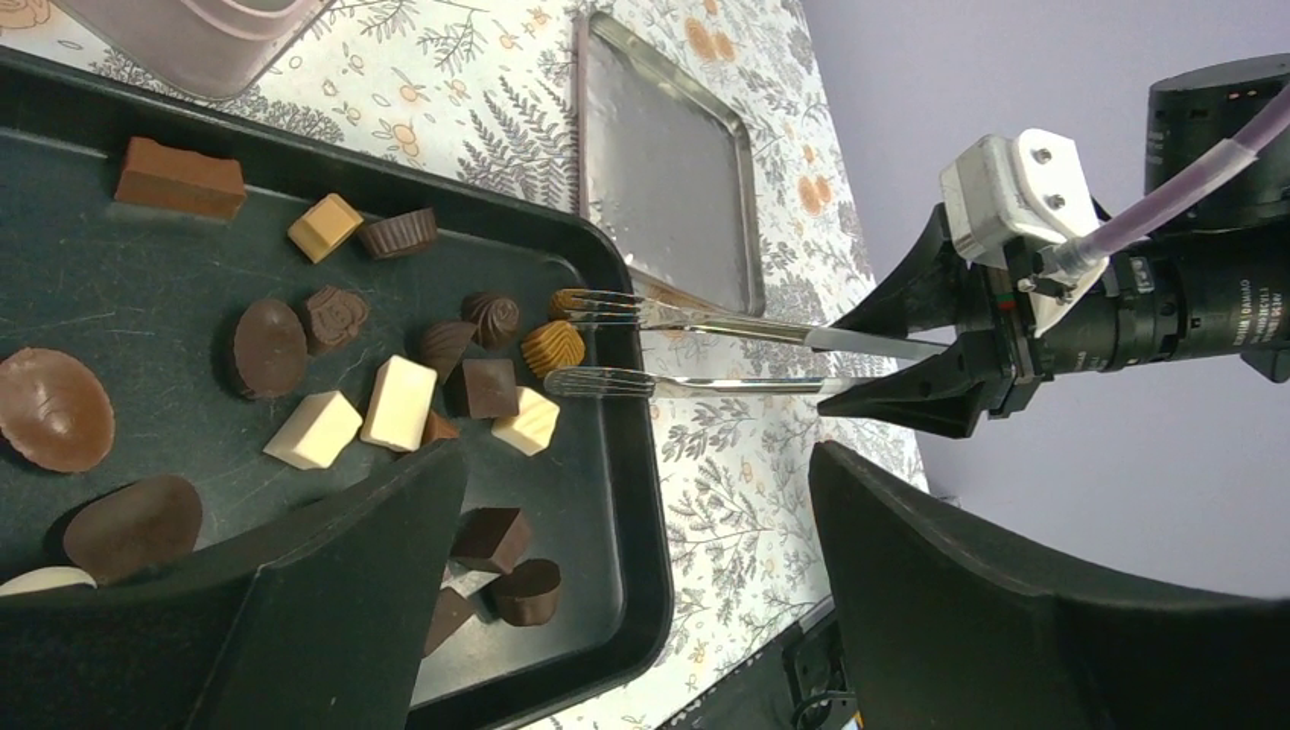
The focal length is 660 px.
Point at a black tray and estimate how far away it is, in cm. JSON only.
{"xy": [131, 280], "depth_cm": 22.1}
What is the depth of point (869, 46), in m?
0.76
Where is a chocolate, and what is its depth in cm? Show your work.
Pixel: (55, 406)
Edge pixels: (57, 352), (57, 470)
Size in the image = 470 − 352 = 118 px
True size ≈ 3.4 cm
Depth = focal length × true size / size in the image = 660 × 3.4 / 118 = 19.0 cm
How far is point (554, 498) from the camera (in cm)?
33.4
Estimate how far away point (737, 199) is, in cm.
53.5
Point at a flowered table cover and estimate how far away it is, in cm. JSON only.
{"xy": [423, 82], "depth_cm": 33.1}
